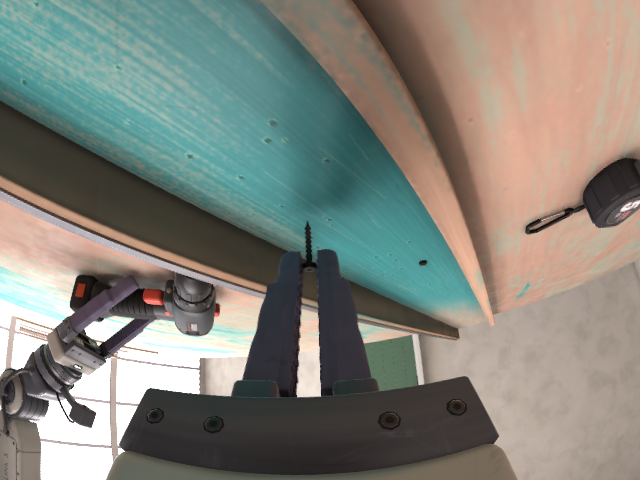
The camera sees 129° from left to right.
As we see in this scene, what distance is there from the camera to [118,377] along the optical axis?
269.7 cm

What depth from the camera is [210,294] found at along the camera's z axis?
0.272 meters

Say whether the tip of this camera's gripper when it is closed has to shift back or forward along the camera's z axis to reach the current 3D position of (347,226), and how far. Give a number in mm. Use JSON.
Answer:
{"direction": "forward", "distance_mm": 27}

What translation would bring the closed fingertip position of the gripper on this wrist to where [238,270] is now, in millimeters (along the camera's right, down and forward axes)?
(-46, 6, 7)

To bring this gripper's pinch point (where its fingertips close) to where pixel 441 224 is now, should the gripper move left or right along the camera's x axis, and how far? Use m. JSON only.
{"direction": "right", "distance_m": 0.079}

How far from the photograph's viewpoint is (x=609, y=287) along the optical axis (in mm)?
1401

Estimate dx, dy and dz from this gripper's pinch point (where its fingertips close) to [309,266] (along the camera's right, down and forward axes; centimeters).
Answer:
(0.0, 0.1, -1.0)

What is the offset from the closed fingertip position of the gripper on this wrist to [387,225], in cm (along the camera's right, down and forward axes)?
(5.3, -2.4, 2.9)

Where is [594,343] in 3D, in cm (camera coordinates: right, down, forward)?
(210.6, 79.4, 135.6)

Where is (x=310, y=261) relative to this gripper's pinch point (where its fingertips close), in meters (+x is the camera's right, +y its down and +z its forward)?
(0.001, -0.002, -0.006)

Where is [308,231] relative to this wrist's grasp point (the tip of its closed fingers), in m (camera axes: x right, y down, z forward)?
(-0.001, -0.019, 0.002)

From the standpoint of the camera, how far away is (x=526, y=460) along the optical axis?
132.0 cm

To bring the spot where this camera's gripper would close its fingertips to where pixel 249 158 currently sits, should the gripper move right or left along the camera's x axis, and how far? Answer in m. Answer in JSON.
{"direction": "left", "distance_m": 0.028}

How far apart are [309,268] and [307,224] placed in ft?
0.095

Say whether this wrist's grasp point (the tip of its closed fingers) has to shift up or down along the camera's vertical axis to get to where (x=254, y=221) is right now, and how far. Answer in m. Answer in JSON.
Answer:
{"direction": "up", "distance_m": 0.026}

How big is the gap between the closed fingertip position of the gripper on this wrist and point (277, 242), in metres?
0.051

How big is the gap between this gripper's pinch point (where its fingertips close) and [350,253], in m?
0.075

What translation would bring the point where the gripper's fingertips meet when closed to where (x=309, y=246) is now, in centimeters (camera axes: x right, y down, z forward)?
(0.0, -1.0, -0.2)
